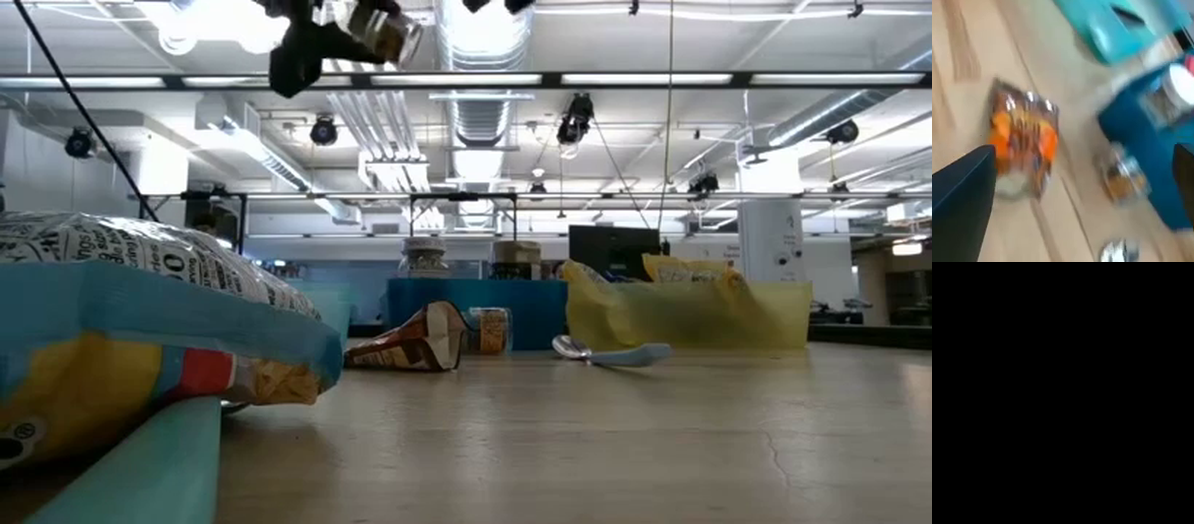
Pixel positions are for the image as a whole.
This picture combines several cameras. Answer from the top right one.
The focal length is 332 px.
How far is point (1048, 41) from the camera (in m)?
0.42
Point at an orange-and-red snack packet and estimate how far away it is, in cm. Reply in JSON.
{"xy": [1023, 142], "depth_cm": 30.4}
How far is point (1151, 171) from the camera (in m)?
0.36
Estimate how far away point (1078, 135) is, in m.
0.38
